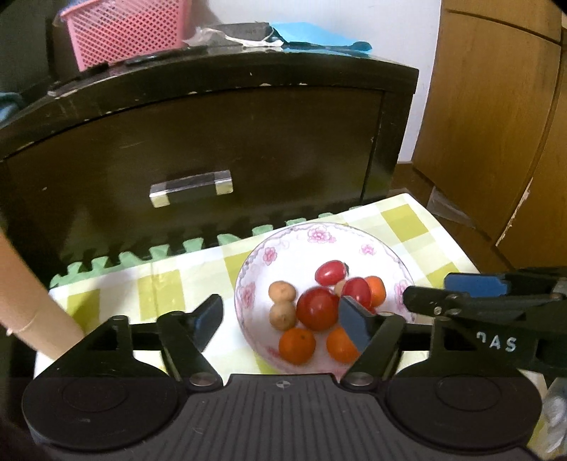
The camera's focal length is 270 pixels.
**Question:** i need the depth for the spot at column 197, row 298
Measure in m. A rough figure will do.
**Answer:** 0.28

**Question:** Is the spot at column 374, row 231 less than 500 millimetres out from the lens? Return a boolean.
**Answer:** True

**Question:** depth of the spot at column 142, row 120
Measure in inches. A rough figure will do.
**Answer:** 8

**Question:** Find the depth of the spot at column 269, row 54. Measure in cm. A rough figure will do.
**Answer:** 20

